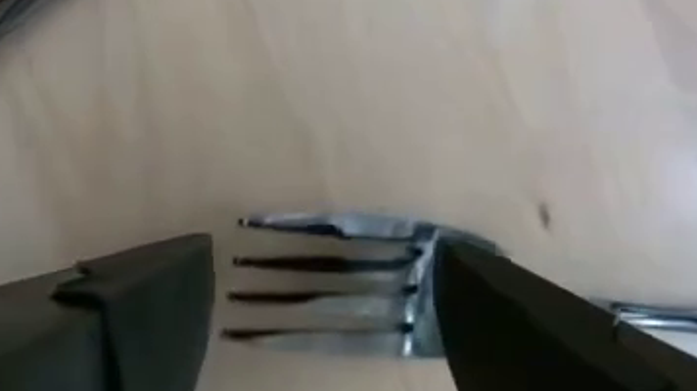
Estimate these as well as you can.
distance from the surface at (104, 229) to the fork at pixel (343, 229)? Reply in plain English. Looks like 4.2 centimeters.
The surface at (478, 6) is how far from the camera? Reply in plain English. It's about 13.1 centimeters away.
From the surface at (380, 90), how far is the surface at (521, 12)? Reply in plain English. approx 3.9 centimeters
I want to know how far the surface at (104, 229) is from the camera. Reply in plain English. The depth is 9.5 centimeters.
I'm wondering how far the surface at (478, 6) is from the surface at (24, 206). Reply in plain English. Roughly 9.4 centimeters.
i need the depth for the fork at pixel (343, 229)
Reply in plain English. It's roughly 11.5 centimeters from the lens.
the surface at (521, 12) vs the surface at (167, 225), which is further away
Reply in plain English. I'd go with the surface at (521, 12).
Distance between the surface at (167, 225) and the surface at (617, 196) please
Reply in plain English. 9.9 centimeters
